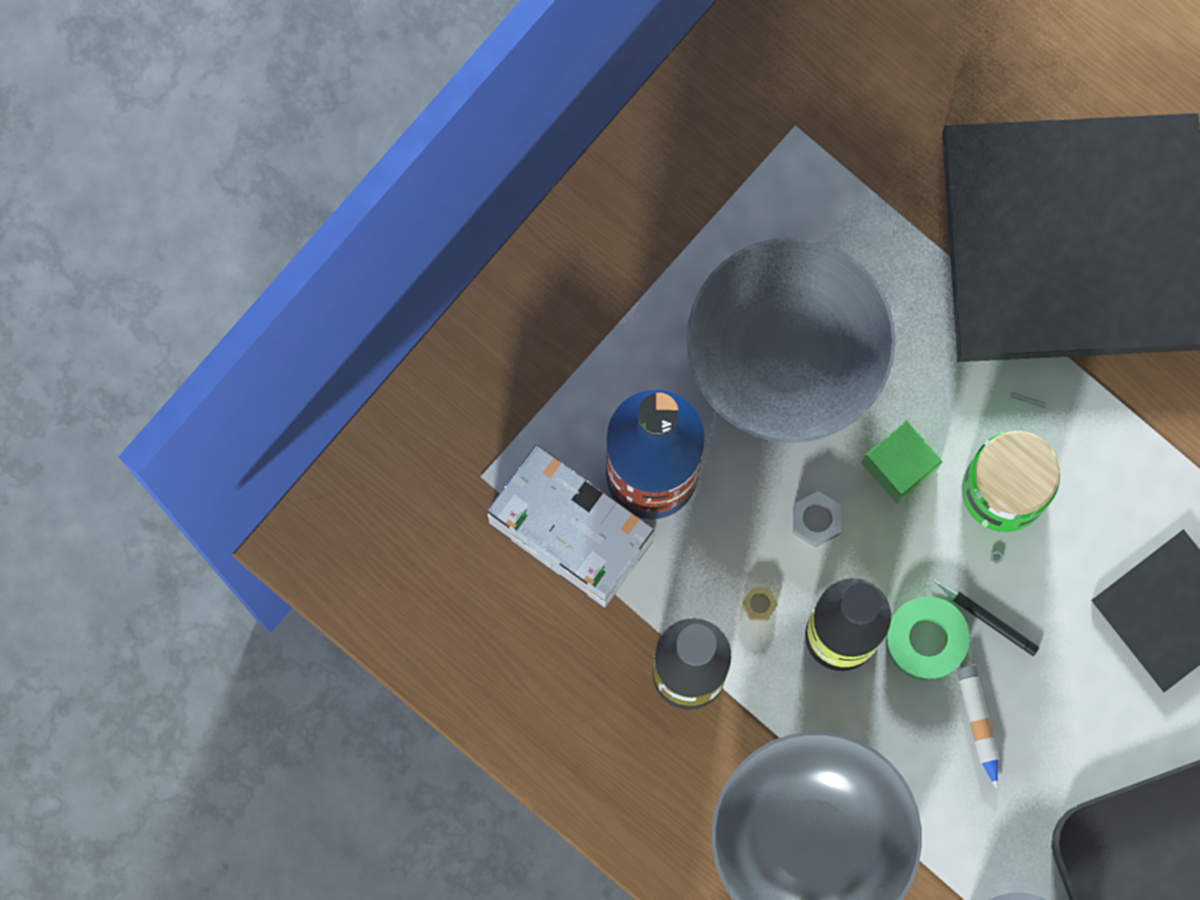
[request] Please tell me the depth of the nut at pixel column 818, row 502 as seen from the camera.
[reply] 2.93 meters
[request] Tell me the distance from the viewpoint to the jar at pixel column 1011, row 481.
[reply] 2.85 meters
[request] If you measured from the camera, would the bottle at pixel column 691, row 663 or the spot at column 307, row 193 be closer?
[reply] the bottle at pixel column 691, row 663
